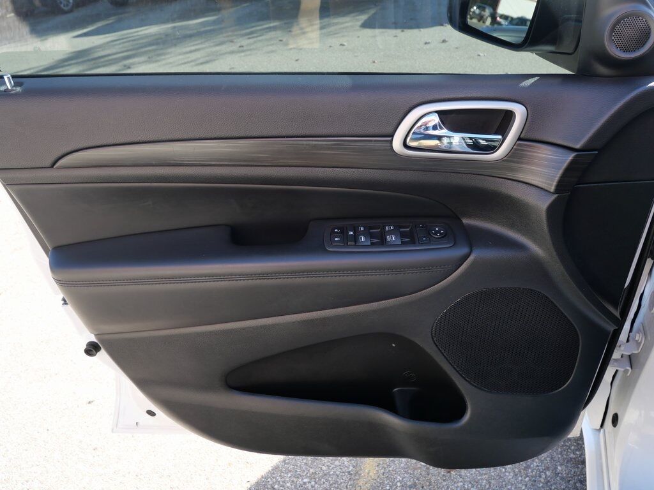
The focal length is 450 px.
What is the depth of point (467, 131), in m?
0.585
